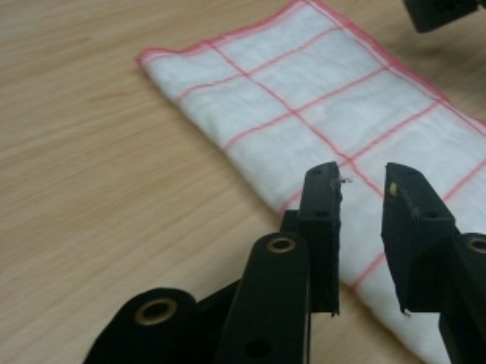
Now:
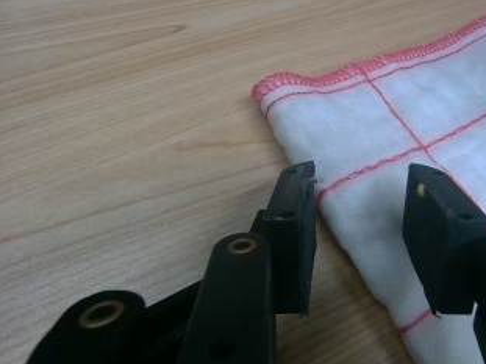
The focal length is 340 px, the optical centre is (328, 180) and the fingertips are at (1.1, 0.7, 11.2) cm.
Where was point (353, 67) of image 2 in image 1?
[205, 42]
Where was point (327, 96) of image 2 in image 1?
[192, 63]
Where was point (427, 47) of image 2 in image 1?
[256, 25]
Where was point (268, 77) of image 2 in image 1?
[144, 51]
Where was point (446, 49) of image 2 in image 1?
[268, 24]
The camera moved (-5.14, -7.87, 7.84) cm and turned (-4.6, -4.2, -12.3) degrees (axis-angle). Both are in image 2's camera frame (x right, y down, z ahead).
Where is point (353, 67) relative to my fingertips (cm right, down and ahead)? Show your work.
Match in image 1: (205, 42)
Lens distortion: small
With the camera's turn undone = (205, 42) rotated by (4.6, 4.2, 12.3) degrees = (264, -9)
Parallax in x = 264 - 353 = -89 px
Pixels from centre = 264 - 328 = -64 px
Depth = (focal length * move right - pixels from centre * move ahead) / parallax = (340 * (-5.14) - (-64) * 7.84) / (-89) = (-1747.6 - (-501.76)) / (-89) = -1245.84 / (-89) = 14.0 cm
Right of the camera = (x - centre x) * depth / focal length = (353 - 328) * 14.0 / 340 = 1.0 cm
Down from the camera = (y - centre y) * depth / focal length = (67 - 180) * 14.0 / 340 = -4.7 cm
Offset = (right, down, depth) - fingertips = (1.0, -4.7, 14.0) - (1.1, 0.7, 11.2) = (-0.1, -5.4, 2.8) cm
Between the fingers? no
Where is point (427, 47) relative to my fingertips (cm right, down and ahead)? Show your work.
Match in image 1: (256, 25)
Lens distortion: small
With the camera's turn undone = (256, 25) rotated by (4.6, 4.2, 12.3) degrees = (318, -17)
Parallax in x = 318 - 427 = -109 px
Pixels from centre = 318 - 328 = -10 px
Depth = (focal length * move right - pixels from centre * move ahead) / parallax = (340 * (-5.14) - (-10) * 7.84) / (-109) = (-1747.6 - (-78.4)) / (-109) = -1669.2 / (-109) = 15.3 cm
Right of the camera = (x - centre x) * depth / focal length = (427 - 328) * 15.3 / 340 = 4.5 cm
Down from the camera = (y - centre y) * depth / focal length = (47 - 180) * 15.3 / 340 = -6.0 cm
Offset = (right, down, depth) - fingertips = (4.5, -6.0, 15.3) - (1.1, 0.7, 11.2) = (3.4, -6.7, 4.1) cm
Between the fingers? no
